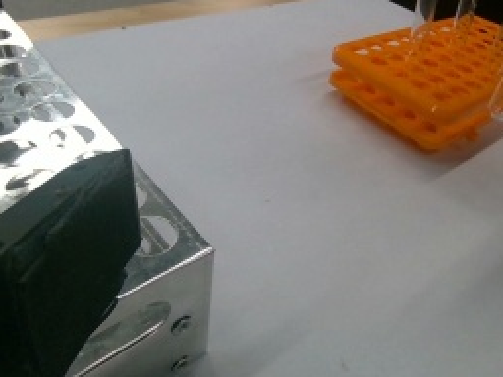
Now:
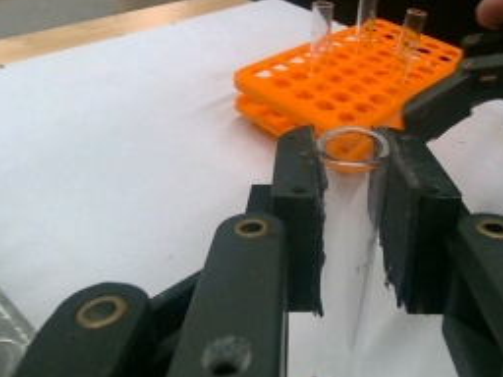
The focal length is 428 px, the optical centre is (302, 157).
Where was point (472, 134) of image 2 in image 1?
out of view
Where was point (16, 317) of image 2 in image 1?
[167, 203]
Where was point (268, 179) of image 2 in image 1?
[360, 150]
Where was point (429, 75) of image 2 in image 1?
out of view
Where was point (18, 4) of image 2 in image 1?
out of view
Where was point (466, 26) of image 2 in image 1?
out of view
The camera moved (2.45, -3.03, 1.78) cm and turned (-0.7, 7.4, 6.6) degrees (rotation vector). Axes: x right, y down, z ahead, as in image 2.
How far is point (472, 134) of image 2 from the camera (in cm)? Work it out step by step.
Match in image 1: out of view, so can't triangulate
Estimated depth ≈ 42.1 cm
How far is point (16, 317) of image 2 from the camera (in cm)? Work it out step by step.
Match in image 1: (167, 203)
Lens distortion: small
With the camera's turn undone = (167, 203) rotated by (0.7, -7.4, -6.6) degrees = (110, 219)
Parallax in y = 219 − 317 = -98 px
Pixels from centre = 219 − 157 = 62 px
Depth = (focal length × move down − pixels from centre × move ahead) ÷ parallax = (428 × (-3.03) − 62 × 1.78) ÷ (-98) = (-1296.84 − 110.36) ÷ (-98) = -1407.2 ÷ (-98) = 14.4 cm
